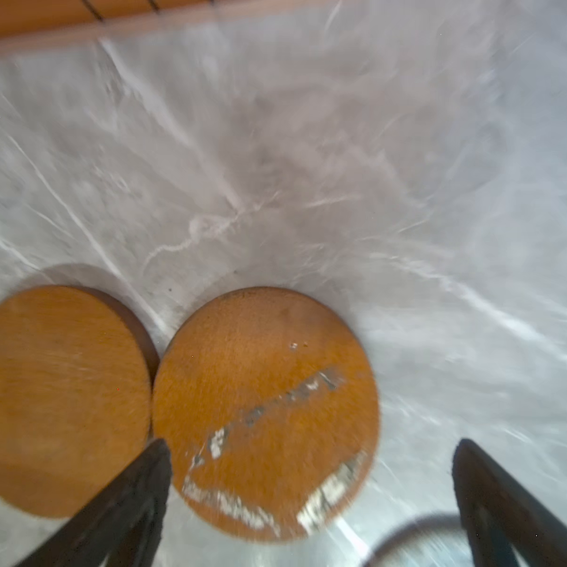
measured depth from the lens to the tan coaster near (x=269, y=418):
0.147 metres.
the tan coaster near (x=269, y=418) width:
0.107 metres.
